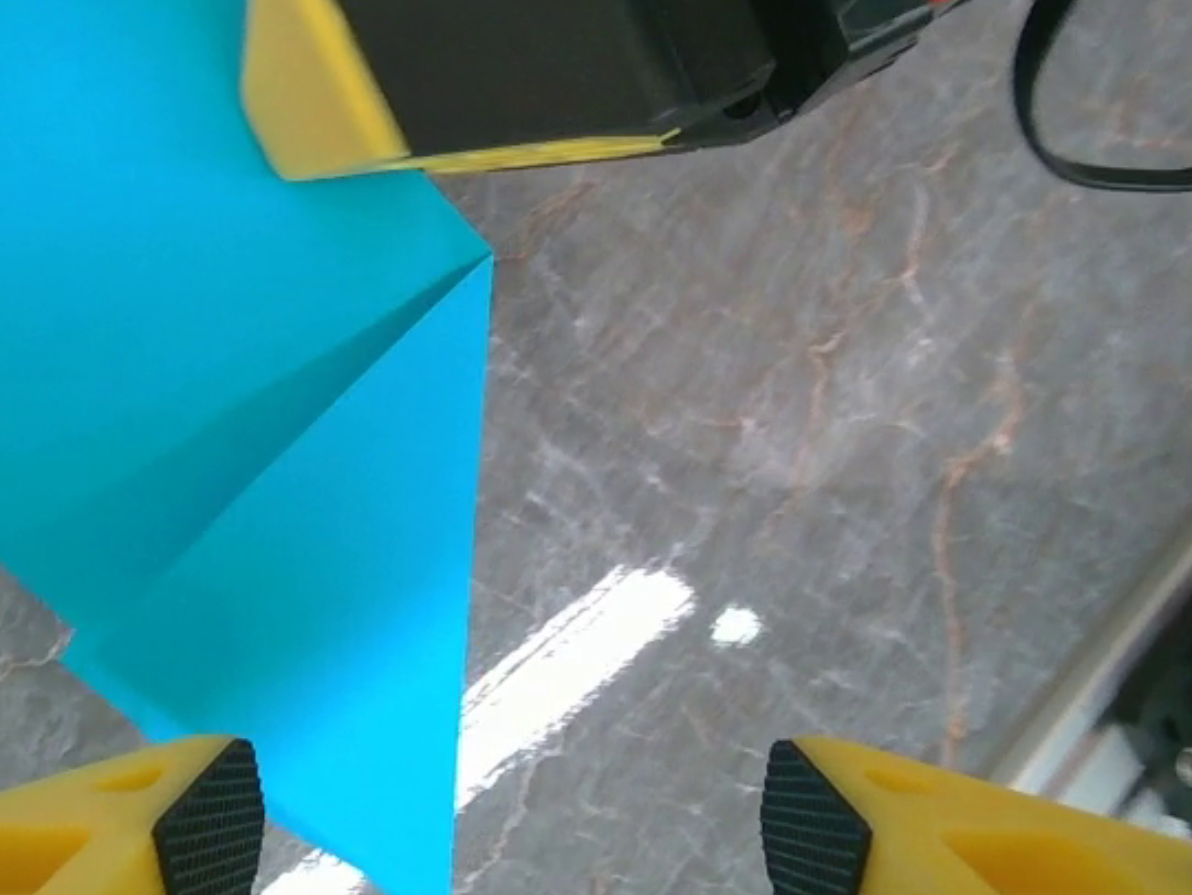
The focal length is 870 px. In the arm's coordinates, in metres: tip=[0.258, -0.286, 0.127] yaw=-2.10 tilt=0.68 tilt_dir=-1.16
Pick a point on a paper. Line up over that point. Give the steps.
Paper: at (181, 375)
Going straight down, the gripper lands at: (382, 695)
Offset right in the picture ~ -0.031 m
Offset up in the picture ~ 0.050 m
Picture right, in the arm's axes = (cos(yaw), sin(yaw)) = (cos(-2.10), sin(-2.10)) = (-0.505, -0.863)
Picture up, in the arm's axes = (-sin(yaw), cos(yaw)) = (0.863, -0.505)
Move = offset right * picture right + offset up * picture up = -0.031 * (-0.505, -0.863) + 0.050 * (0.863, -0.505) = (0.059, 0.002) m
Target = tip + move = (0.258, -0.286) + (0.059, 0.002) = (0.317, -0.284) m
Distance to move = sqrt(0.059**2 + 0.002**2) = 0.059 m
Lined up before moving (within 0.02 m)? 0.059 >= 0.02, so no
